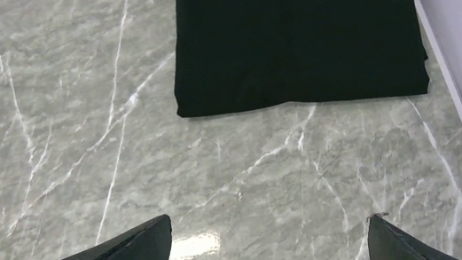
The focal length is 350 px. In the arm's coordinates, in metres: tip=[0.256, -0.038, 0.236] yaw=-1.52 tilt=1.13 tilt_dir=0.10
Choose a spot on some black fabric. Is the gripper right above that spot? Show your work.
Black fabric: pixel (268, 37)
Where the gripper would land: (301, 253)
Error right in the image ~ -0.032 m
Error up in the image ~ 0.240 m
Image right, in the arm's axes = (cos(yaw), sin(yaw)) = (cos(-1.52), sin(-1.52)) = (0.051, -0.999)
Image up, in the arm's axes = (-sin(yaw), cos(yaw)) = (0.999, 0.051)
Move = error right * image right + error up * image up = -0.032 * (0.051, -0.999) + 0.240 * (0.999, 0.051) = (0.238, 0.044) m
New position = tip + move = (0.256, -0.038) + (0.238, 0.044) = (0.494, 0.006) m
Length of the move = sqrt(0.238**2 + 0.044**2) = 0.242 m
Lined up (within 0.02 m)? 0.242 >= 0.02, so no
